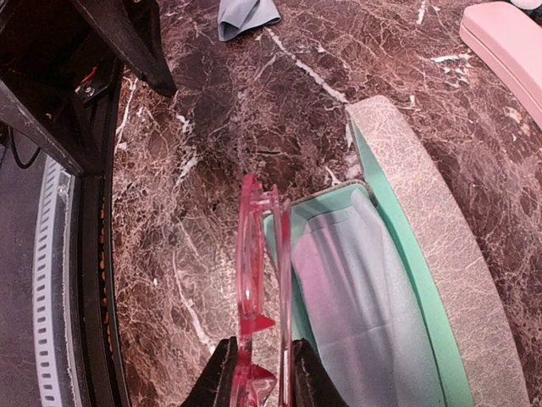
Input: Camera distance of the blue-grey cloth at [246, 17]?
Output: Around 10.8 inches.
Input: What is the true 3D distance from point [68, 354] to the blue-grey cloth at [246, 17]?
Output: Around 14.7 inches.
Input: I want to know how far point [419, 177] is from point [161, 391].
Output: Around 7.5 inches.
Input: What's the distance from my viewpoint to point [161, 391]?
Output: Around 6.2 inches.
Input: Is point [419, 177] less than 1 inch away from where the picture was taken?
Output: No.
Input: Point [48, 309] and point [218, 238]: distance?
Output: Around 7.5 inches.
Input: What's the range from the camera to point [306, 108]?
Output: Around 8.1 inches.
